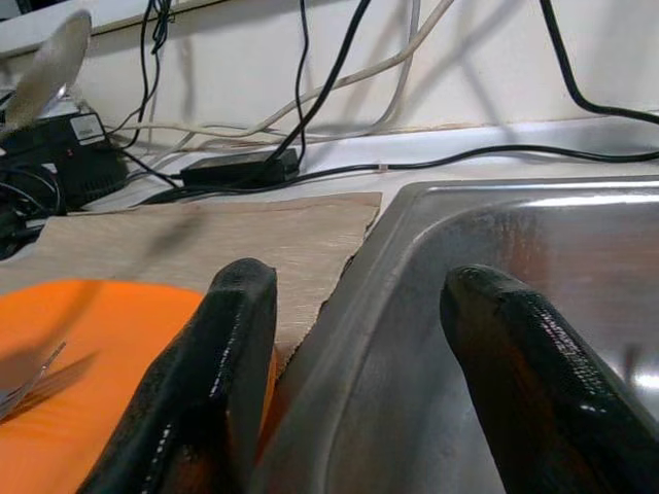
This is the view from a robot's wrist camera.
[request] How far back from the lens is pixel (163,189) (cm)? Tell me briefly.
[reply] 51.7 cm.
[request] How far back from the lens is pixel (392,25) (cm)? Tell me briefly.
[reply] 40.3 cm.
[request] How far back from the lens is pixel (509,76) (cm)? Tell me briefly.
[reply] 39.6 cm.
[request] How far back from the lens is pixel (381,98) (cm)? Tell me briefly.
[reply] 44.4 cm.
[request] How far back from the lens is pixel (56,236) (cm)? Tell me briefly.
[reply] 41.0 cm.
